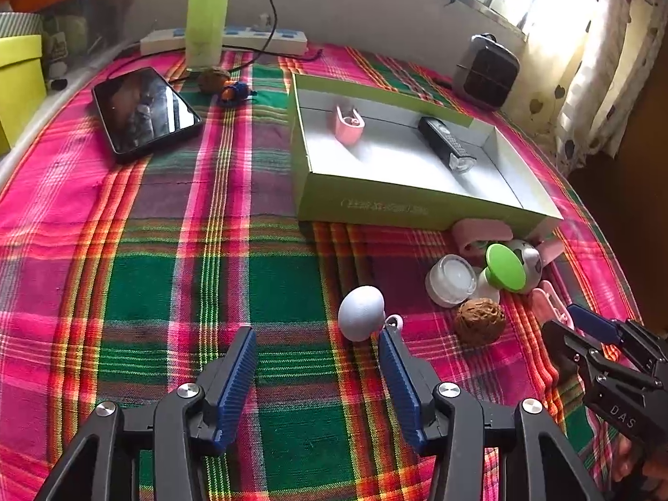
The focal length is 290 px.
To have a horizontal scan of the image reach the phone only after the grey egg-shaped trinket, should it begin at the right or left edge?
(a) right
(b) left
=> (a)
Suppose the robot picks up the power strip, then the grey egg-shaped trinket. Which way does its hand move between the picks, right or left?
(a) right
(b) left
=> (a)
If the image is revealed gradually from the bottom up, which of the grey egg-shaped trinket or the power strip appears first?
(a) the grey egg-shaped trinket
(b) the power strip
=> (a)
If you stood behind the camera looking the way it points, which hand would be on the side of the blue toy: right or left?
(a) left
(b) right
=> (a)
For which would a laser rangefinder at the camera measure a longer light flight time: the phone or the grey egg-shaped trinket?
(a) the grey egg-shaped trinket
(b) the phone
=> (b)
To swap the power strip and the phone, which way should someone at the camera slide the power strip, left or right?
(a) left
(b) right
=> (a)
